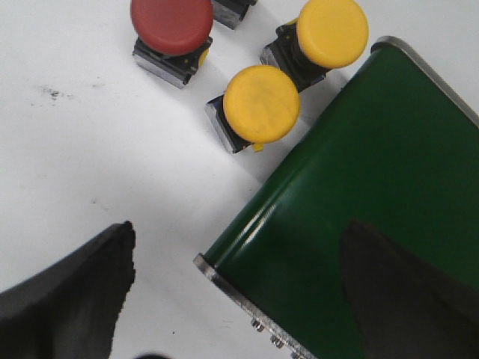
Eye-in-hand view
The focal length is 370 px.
Suppose the camera faces due south. Is the red button at (174, 26) on the east or west side of the yellow button at (333, 30)? Return JSON.
Answer:
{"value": "east"}
Tallying items from right to left across the image, does the red button at (174, 26) get tallied before the yellow button at (333, 30)? Return JSON.
Answer:
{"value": "no"}
